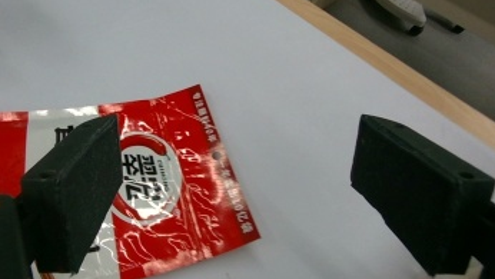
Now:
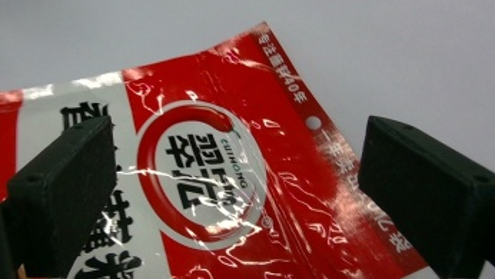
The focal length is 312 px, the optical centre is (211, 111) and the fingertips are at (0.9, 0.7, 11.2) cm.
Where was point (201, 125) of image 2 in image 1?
[146, 149]
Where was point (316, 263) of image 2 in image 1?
[199, 236]
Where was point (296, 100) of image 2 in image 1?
[209, 140]
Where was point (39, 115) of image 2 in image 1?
[40, 131]
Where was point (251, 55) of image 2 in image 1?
[186, 106]
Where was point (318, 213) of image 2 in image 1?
[206, 209]
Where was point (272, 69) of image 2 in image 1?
[198, 117]
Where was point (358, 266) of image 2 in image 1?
[221, 239]
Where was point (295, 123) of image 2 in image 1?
[205, 155]
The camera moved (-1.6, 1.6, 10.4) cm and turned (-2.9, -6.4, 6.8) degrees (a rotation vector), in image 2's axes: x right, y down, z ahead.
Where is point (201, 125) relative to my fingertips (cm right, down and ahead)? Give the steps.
Same point in image 1: (146, 149)
Lens distortion: small, but the point shifts too little to triangulate reliably
Depth by eye ≈ 17.5 cm
Right of the camera = (x − centre x) × depth / focal length = (201 − 211) × 17.5 / 312 = -0.6 cm
Down from the camera = (y − centre y) × depth / focal length = (125 − 111) × 17.5 / 312 = 0.8 cm
From the fingertips = (right, down, depth) − fingertips = (-0.6, 0.8, 17.5) − (0.9, 0.7, 11.2) = (-1.5, 0.1, 6.3) cm
Between the fingers? no
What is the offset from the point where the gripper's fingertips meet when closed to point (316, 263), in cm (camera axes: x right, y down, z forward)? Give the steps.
Same point in image 1: (199, 236)
Lens distortion: small
Corrected for the turn = (199, 236) rotated by (2.9, 6.4, -6.8) degrees = (247, 217)
Shift in x = 247 − 316 = -69 px
Pixels from centre = 247 − 211 = 36 px
Depth = (focal length × move right − pixels from centre × move ahead) / shift = (312 × (-1.6) − 36 × 10.4) / (-69) = (-499.2 − 374.4) / (-69) = -873.6 / (-69) = 12.7 cm
Right of the camera = (x − centre x) × depth / focal length = (316 − 211) × 12.7 / 312 = 4.3 cm
Down from the camera = (y − centre y) × depth / focal length = (263 − 111) × 12.7 / 312 = 6.2 cm
From the fingertips = (right, down, depth) − fingertips = (4.3, 6.2, 12.7) − (0.9, 0.7, 11.2) = (3.4, 5.5, 1.5) cm
Between the fingers? no
